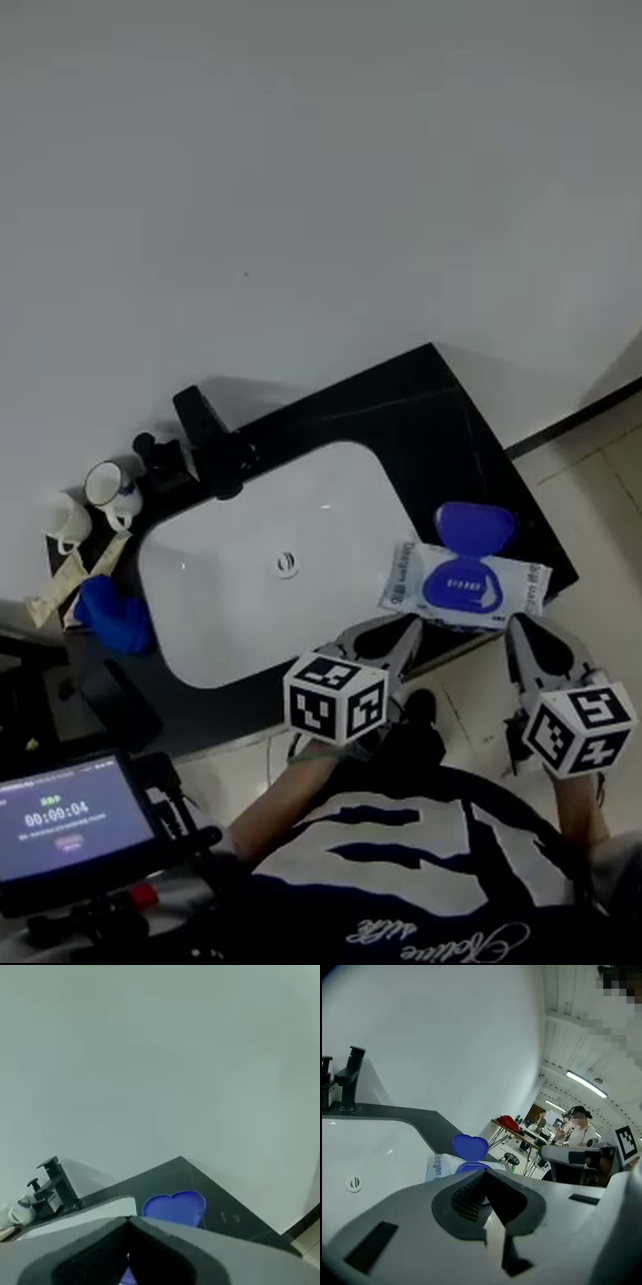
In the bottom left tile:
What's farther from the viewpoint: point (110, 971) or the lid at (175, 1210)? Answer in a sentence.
Out of point (110, 971) and the lid at (175, 1210), the one further from the camera is point (110, 971).
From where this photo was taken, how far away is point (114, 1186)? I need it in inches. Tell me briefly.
The depth of point (114, 1186) is 22 inches.
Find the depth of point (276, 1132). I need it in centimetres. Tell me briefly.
The distance from the camera to point (276, 1132) is 72 centimetres.
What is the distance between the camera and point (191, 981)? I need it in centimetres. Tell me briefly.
The range from the camera to point (191, 981) is 61 centimetres.
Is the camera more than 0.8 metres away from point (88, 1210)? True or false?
False
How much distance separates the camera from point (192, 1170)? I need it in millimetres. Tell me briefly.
Point (192, 1170) lies at roughly 477 millimetres from the camera.
